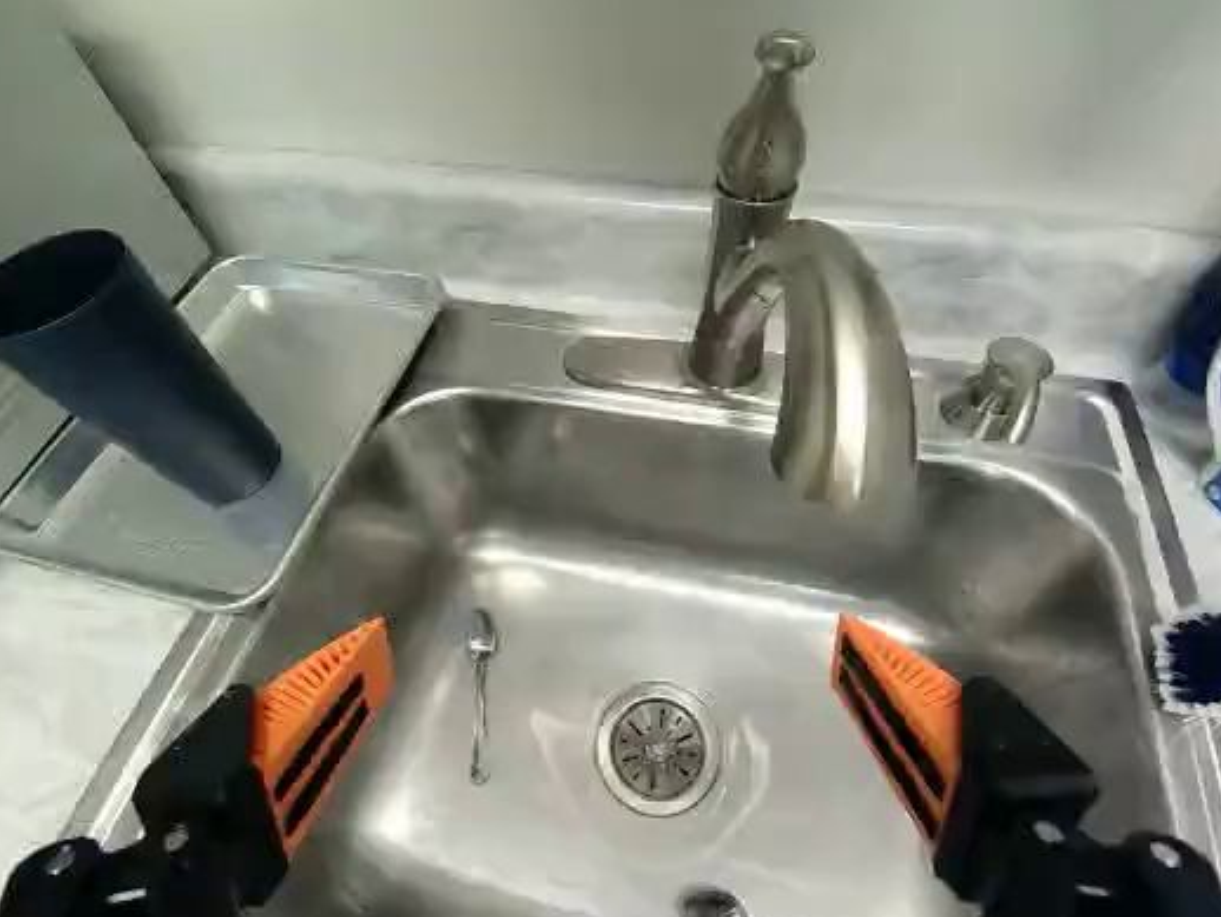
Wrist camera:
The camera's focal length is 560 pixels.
(1) In the frame, is the drain to the right or to the left of the metal tray at (314, 340)?
Solution: right
(2) camera-relative depth of the drain versus the cup: closer or farther?
Solution: farther
(3) Hey, the place where the metal tray at (314, 340) is: how would the faucet at (845, 439) have to move to get there, in the camera's left/right, up/down and forward/back?
Solution: left by 34 cm, up by 12 cm and forward by 31 cm
(4) right or left: where does the cup have to go to get to the drain?
Solution: right
(5) Given a maximum jaw aperture of 14 cm, is the drain too wide to be grasped between the jaws? Return a boolean.
Solution: false
(6) Is the cup narrow enough to be grasped by fingers that can open only to 6 cm? Return a boolean.
Solution: false
(7) Image-space vertical direction of the faucet relative to the cup: up or down?
Solution: down
(8) If the robot picked up the drain, which way would it have to carry it in the image to reach the metal tray at (314, 340), down or up?
Solution: up
